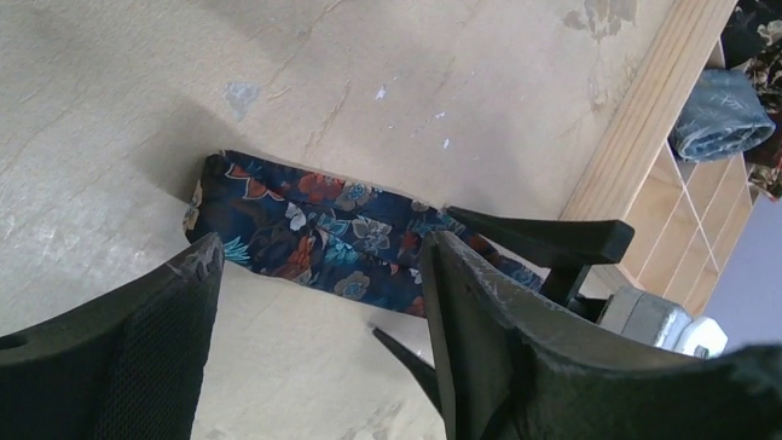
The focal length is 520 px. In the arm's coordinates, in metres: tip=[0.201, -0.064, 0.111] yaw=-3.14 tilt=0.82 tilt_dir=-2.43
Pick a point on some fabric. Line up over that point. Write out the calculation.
Fabric: at (314, 229)
Spot straight below the gripper: (186, 149)
Error right in the picture ≈ 0.060 m
Error up in the picture ≈ -0.053 m
Picture right, in the arm's axes = (cos(yaw), sin(yaw)) = (cos(-3.14), sin(-3.14)) = (-1.000, -0.002)
Picture up, in the arm's axes = (-sin(yaw), cos(yaw)) = (0.002, -1.000)
Move = error right * picture right + error up * picture up = 0.060 * (-1.000, -0.002) + (-0.053) * (0.002, -1.000) = (-0.060, 0.053) m
Goal = tip + move = (0.201, -0.064) + (-0.060, 0.053) = (0.141, -0.011) m
Distance to move = sqrt((-0.060)^2 + 0.053^2) = 0.080 m
Lined up before moving (within 0.02 m)? 0.080 >= 0.02, so no
